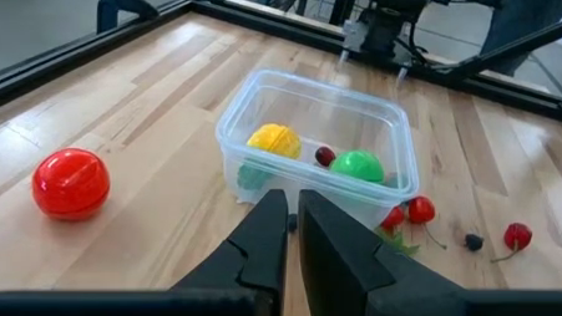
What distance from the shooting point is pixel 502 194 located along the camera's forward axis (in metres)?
0.467

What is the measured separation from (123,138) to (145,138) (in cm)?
2.1

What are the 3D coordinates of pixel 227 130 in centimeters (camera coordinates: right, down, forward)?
(-4.5, -2.4, 33.5)

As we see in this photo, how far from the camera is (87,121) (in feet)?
1.332

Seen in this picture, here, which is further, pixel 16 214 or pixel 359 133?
pixel 359 133

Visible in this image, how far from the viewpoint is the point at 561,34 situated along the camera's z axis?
2.056ft

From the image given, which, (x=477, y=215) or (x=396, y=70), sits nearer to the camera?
(x=477, y=215)

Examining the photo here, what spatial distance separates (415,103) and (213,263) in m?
0.608

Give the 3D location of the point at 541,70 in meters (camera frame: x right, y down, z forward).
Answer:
(2.086, -0.707, 3.282)

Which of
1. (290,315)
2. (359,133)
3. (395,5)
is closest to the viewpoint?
(290,315)

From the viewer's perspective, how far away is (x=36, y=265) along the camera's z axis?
264 millimetres

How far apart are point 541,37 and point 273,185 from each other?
55.2cm

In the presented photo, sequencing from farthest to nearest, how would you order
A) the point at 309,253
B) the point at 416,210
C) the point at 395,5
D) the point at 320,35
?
the point at 320,35 > the point at 395,5 > the point at 416,210 > the point at 309,253

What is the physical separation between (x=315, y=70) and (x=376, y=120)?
0.239 metres

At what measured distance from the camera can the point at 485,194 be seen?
0.459 metres

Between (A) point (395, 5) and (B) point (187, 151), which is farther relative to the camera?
(A) point (395, 5)

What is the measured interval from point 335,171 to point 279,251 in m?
0.306

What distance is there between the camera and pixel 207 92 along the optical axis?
51.3cm

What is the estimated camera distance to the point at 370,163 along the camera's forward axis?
0.373 metres

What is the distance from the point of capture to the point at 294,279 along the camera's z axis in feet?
1.002

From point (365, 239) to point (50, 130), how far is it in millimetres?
390

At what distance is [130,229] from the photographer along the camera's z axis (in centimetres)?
30.8

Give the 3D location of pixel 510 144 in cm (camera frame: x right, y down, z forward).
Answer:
(32.2, -1.9, 57.9)
